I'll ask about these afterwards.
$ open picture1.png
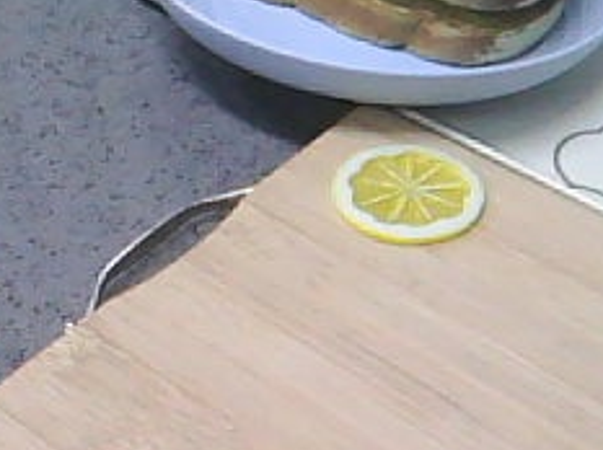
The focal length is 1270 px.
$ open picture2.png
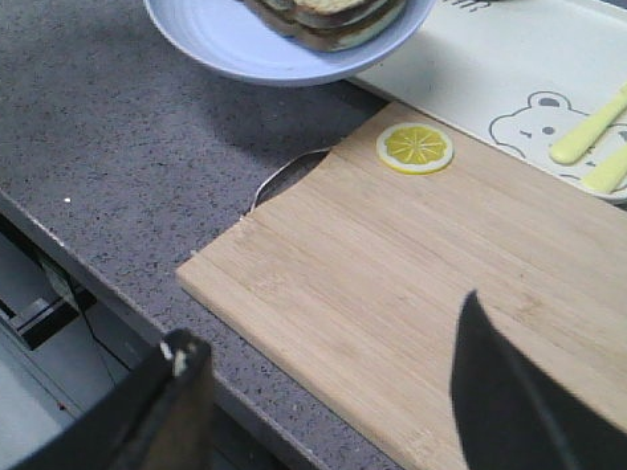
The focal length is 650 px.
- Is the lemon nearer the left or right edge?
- right
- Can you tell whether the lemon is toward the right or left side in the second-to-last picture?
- right
